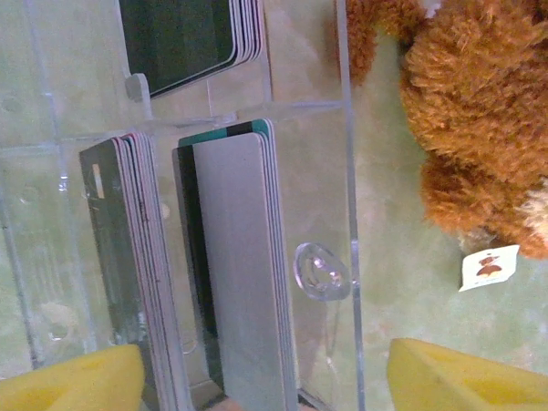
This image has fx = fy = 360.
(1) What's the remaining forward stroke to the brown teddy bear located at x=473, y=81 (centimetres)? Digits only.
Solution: 9.4
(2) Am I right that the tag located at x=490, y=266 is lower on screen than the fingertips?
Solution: no
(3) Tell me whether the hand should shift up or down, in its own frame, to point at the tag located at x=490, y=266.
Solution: down
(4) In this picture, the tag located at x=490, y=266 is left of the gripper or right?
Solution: right
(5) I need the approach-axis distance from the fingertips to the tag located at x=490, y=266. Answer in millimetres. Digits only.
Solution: 128
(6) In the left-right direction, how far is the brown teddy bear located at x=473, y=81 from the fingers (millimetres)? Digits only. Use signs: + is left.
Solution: -91
